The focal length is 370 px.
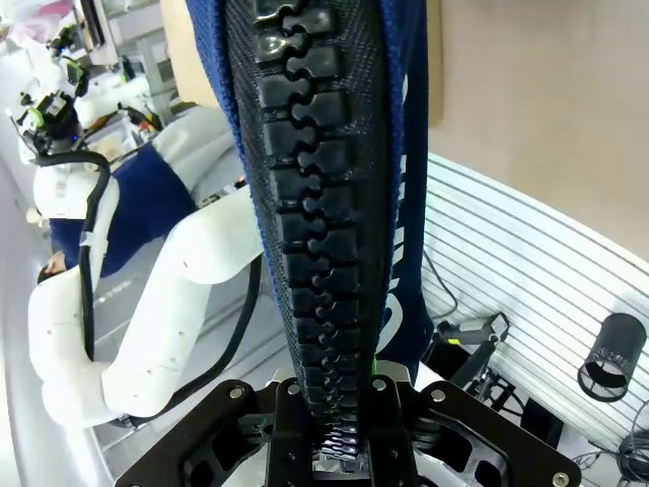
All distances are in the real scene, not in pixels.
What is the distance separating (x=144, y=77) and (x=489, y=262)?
71.96 inches

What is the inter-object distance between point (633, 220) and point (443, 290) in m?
0.488

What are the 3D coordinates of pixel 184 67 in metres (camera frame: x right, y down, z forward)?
(-0.203, -0.265, 0.463)

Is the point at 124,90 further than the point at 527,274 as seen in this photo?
Yes

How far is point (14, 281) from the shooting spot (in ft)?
8.973

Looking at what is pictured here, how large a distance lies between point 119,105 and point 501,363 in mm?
2026

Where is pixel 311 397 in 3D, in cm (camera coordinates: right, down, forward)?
(-0.3, 3.9, 9.3)

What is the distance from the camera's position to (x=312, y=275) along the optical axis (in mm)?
73

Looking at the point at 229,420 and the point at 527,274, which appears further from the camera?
the point at 527,274

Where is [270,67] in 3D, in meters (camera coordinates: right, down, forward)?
(-0.009, -0.029, 0.054)

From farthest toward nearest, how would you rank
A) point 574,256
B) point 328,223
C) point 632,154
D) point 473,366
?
point 473,366 → point 574,256 → point 632,154 → point 328,223

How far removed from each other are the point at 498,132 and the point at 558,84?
0.078m

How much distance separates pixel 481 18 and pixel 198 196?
162.8 centimetres

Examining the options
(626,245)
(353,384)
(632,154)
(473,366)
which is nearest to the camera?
(353,384)

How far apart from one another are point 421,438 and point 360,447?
0.72 inches

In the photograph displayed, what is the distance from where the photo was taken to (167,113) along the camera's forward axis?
1.758m

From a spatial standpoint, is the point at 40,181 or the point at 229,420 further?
the point at 40,181

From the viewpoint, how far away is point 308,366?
87 millimetres

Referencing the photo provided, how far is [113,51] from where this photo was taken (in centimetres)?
138.1

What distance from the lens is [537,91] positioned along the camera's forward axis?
242mm

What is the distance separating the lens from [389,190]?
66 mm

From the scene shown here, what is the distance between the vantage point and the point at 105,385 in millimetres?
496

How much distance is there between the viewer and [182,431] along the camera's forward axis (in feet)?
0.303
